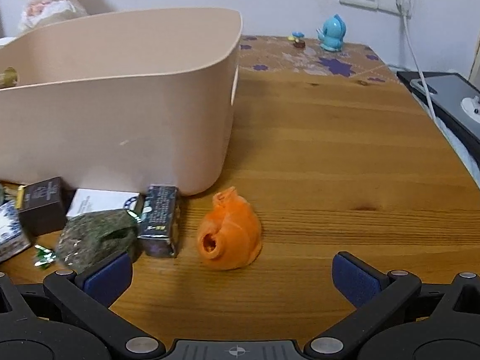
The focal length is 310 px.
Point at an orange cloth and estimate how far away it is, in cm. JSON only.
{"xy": [232, 236], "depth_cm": 20.5}
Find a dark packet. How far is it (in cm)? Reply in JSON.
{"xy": [161, 221], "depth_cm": 21.7}
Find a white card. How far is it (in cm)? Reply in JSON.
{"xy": [100, 202], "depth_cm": 24.2}
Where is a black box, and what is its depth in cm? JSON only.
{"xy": [42, 204], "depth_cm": 21.5}
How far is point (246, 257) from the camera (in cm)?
21.2
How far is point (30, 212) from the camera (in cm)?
21.3
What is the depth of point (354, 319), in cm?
6.7
